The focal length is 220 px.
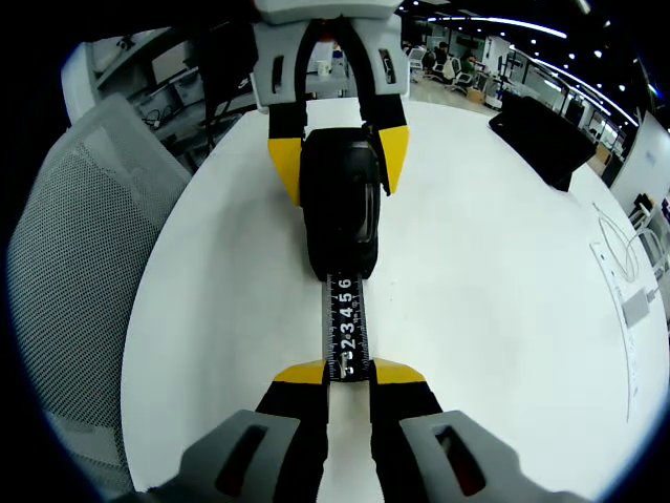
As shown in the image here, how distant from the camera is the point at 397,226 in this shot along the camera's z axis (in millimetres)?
184

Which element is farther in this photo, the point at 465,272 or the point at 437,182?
the point at 437,182

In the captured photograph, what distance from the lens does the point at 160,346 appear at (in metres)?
0.127

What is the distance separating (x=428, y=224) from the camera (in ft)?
0.606

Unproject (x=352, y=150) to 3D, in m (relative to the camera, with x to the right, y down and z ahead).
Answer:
(0.009, -0.053, 0.108)

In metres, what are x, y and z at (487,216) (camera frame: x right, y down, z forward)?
(0.156, -0.037, 0.189)

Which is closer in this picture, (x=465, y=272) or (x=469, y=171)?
(x=465, y=272)

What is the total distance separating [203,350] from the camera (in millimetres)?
128

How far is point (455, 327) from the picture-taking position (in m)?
0.130

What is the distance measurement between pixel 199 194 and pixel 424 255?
259mm

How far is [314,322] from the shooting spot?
13.9cm

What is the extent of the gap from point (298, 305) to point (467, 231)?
159 mm

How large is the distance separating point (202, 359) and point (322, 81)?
3.357 ft

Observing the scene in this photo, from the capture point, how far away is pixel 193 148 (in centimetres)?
111.9

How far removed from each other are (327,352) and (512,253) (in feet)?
0.608

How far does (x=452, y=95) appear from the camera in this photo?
310.0cm

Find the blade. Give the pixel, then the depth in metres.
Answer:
(345, 319), 0.128 metres

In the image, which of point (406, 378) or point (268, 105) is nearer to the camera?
point (406, 378)
